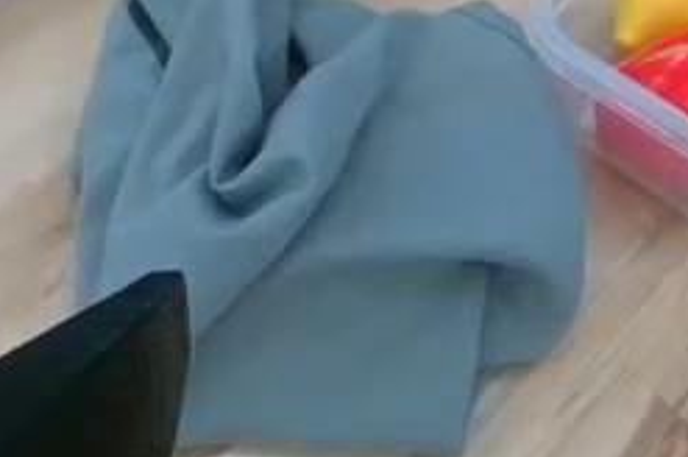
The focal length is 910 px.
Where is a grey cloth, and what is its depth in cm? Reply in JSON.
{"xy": [327, 196], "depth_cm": 30.6}
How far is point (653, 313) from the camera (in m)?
0.34
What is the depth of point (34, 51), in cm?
38.9
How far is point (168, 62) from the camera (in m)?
0.32
